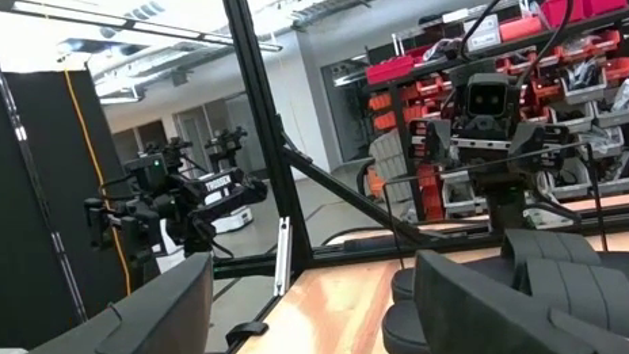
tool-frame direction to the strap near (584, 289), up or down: down
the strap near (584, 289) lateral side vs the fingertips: right
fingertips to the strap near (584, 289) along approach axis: 0.18 meters
